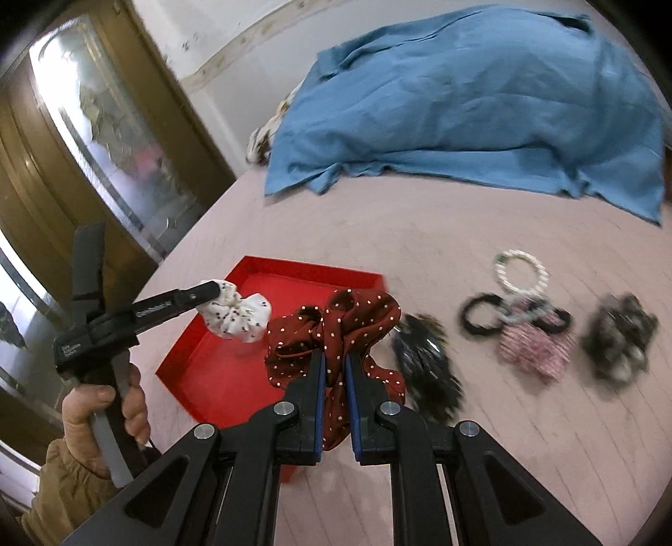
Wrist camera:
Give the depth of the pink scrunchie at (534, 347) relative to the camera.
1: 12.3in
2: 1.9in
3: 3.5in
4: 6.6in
4
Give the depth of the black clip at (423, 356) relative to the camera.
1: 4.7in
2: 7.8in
2
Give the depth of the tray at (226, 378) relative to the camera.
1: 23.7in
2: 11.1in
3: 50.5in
2
